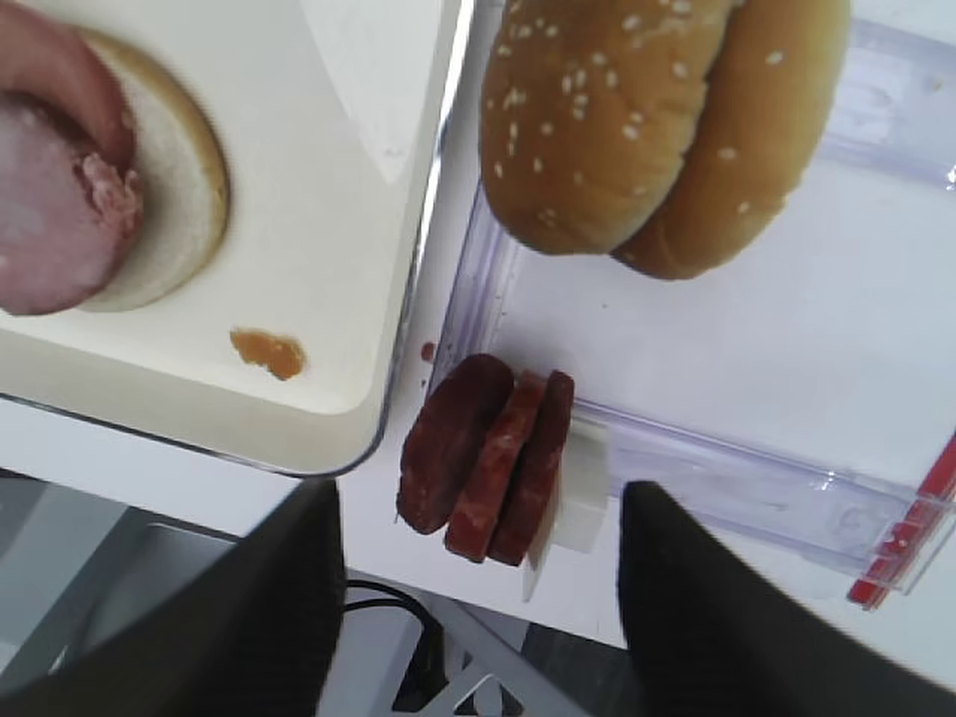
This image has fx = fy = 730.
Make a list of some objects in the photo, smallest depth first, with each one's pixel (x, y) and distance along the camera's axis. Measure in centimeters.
1. round bread slice: [592, 109]; 12.2 cm
2. round bread slice: [774, 79]; 12.6 cm
3. brown sausage piece: [475, 516]; 19.4 cm
4. brown sausage piece: [535, 478]; 19.5 cm
5. pink ham slice: [44, 59]; 19.6 cm
6. brown sausage piece: [442, 447]; 19.7 cm
7. pink ham slice: [69, 220]; 20.3 cm
8. white plastic piece: [538, 554]; 20.5 cm
9. round bread slice: [179, 160]; 21.4 cm
10. white plastic piece: [586, 480]; 22.1 cm
11. clear plastic tray: [798, 393]; 23.7 cm
12. red stick: [908, 537]; 25.5 cm

